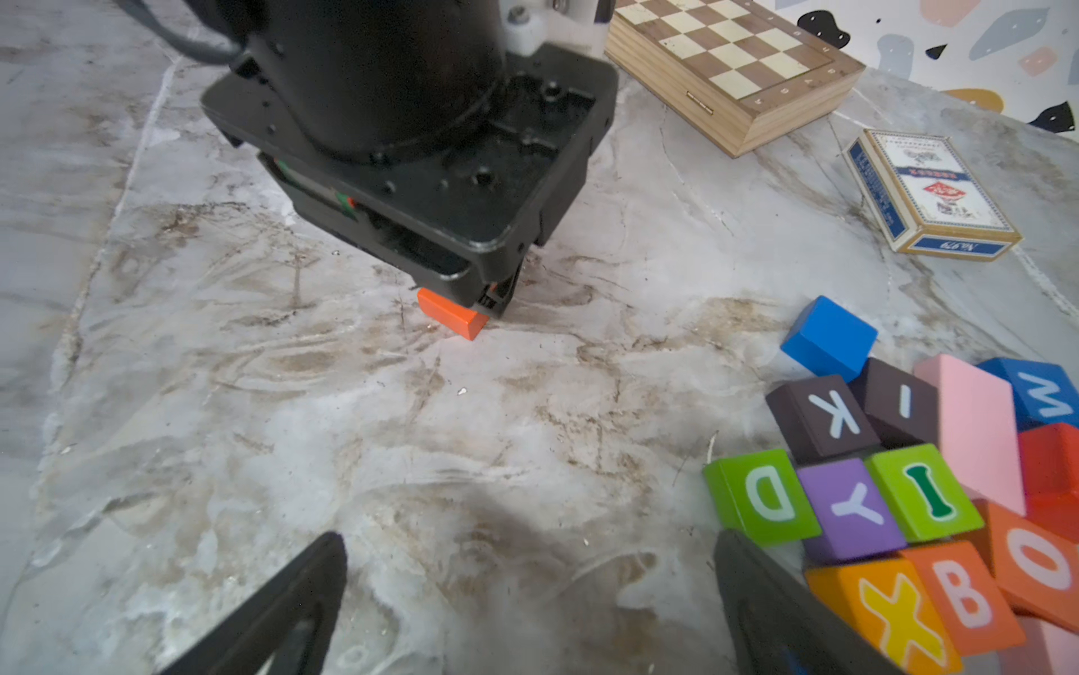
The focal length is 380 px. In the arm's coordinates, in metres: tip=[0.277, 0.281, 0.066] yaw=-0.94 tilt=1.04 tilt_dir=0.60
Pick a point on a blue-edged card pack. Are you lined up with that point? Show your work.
Blue-edged card pack: pixel (934, 212)
Going straight down, the gripper lands at: (527, 567)
Gap right in the image ≈ 0.234 m
Gap up in the image ≈ 0.167 m
Image right, in the arm's axes = (cos(yaw), sin(yaw)) = (cos(-0.94), sin(-0.94)) = (0.590, -0.808)
Image up, in the arm's axes = (-sin(yaw), cos(yaw)) = (0.808, 0.590)
Move = gap right × image right + gap up × image up = 0.234 × (0.590, -0.808) + 0.167 × (0.808, 0.590) = (0.273, -0.091) m
Goal = tip + move = (0.277, 0.281) + (0.273, -0.091) = (0.550, 0.190) m
Length of the move = √(0.273² + (-0.091)²) = 0.288 m
Lined up (within 0.02 m)? 0.288 ≥ 0.02, so no
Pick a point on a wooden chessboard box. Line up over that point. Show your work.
Wooden chessboard box: pixel (747, 76)
Going straight down, the gripper lands at: (527, 567)
Gap right in the image ≈ 0.146 m
Gap up in the image ≈ 0.268 m
Image right, in the arm's axes = (cos(yaw), sin(yaw)) = (cos(-0.94), sin(-0.94)) = (0.590, -0.808)
Image up, in the arm's axes = (-sin(yaw), cos(yaw)) = (0.808, 0.590)
Move = gap right × image right + gap up × image up = 0.146 × (0.590, -0.808) + 0.268 × (0.808, 0.590) = (0.303, 0.040) m
Goal = tip + move = (0.277, 0.281) + (0.303, 0.040) = (0.580, 0.321) m
Length of the move = √(0.303² + 0.040²) = 0.306 m
Lined up before the move (within 0.02 m)? 0.306 ≥ 0.02, so no
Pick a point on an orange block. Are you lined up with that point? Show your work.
Orange block: pixel (878, 596)
Going straight down, the gripper lands at: (527, 567)
Gap right in the image ≈ 0.117 m
Gap up in the image ≈ -0.009 m
Image right, in the arm's axes = (cos(yaw), sin(yaw)) = (cos(-0.94), sin(-0.94)) = (0.590, -0.808)
Image up, in the arm's axes = (-sin(yaw), cos(yaw)) = (0.808, 0.590)
Move = gap right × image right + gap up × image up = 0.117 × (0.590, -0.808) + (-0.009) × (0.808, 0.590) = (0.062, -0.100) m
Goal = tip + move = (0.277, 0.281) + (0.062, -0.100) = (0.339, 0.181) m
Length of the move = √(0.062² + (-0.100)²) = 0.118 m
Lined up (within 0.02 m)? 0.118 ≥ 0.02, so no
